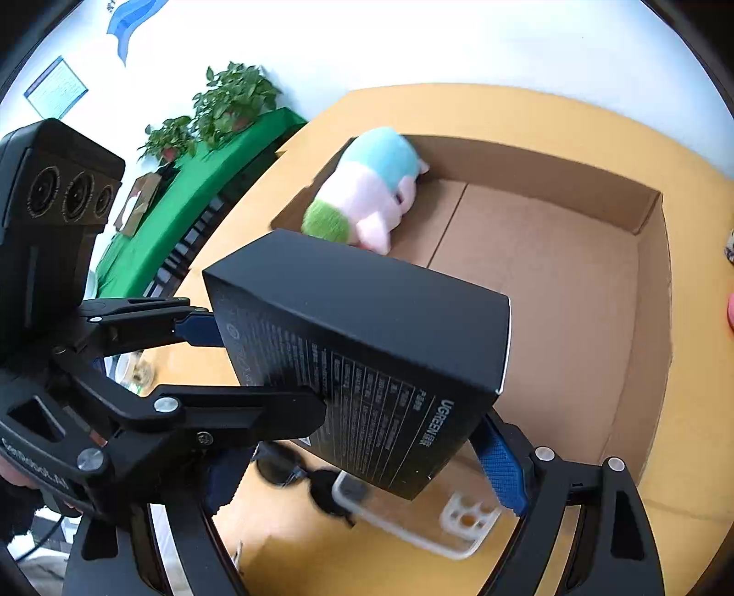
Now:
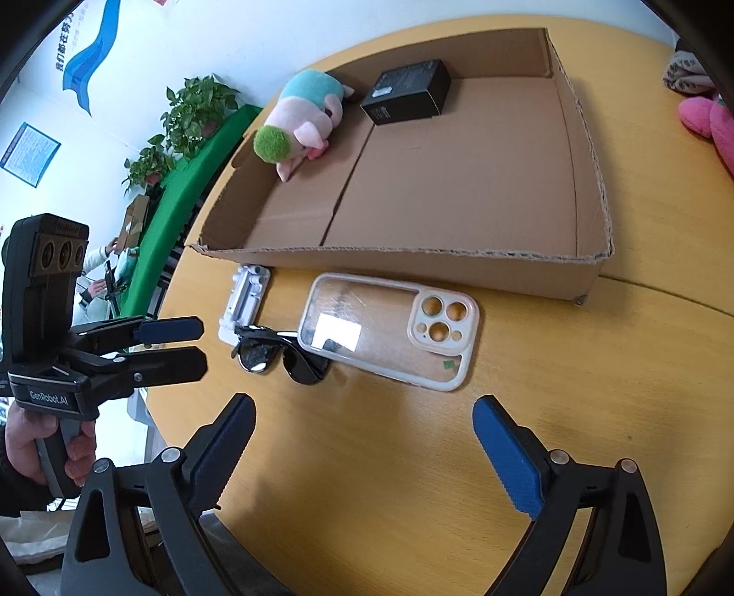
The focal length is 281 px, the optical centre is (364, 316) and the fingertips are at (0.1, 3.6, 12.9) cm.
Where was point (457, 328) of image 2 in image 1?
[481, 520]
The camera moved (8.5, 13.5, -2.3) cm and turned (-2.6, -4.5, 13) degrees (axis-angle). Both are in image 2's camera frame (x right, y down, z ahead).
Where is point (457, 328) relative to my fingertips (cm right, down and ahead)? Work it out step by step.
Same point in image 1: (481, 520)
Lens distortion: too large to triangulate
Depth ≈ 20.1 cm
Right of the camera ≈ 7.0 cm
Down from the camera ≈ 0.9 cm
From the fingertips = (right, down, depth) - fingertips = (7.0, 0.9, 20.1) - (0.1, 3.6, 12.9) = (6.9, -2.7, 7.2) cm
Between the fingers? no
